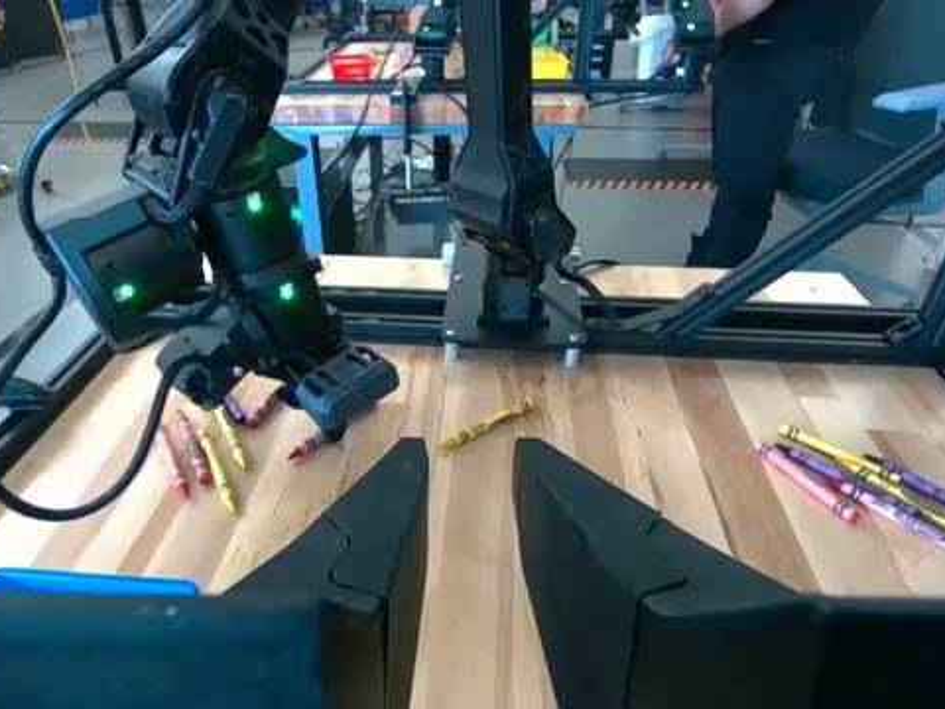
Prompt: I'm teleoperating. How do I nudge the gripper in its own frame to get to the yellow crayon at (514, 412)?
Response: Right by 0.063 m / down by 0.154 m / forward by 0.360 m

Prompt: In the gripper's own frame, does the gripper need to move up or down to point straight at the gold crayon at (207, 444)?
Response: Down

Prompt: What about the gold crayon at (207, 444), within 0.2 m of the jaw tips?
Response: No

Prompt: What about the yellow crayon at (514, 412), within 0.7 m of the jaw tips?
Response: Yes

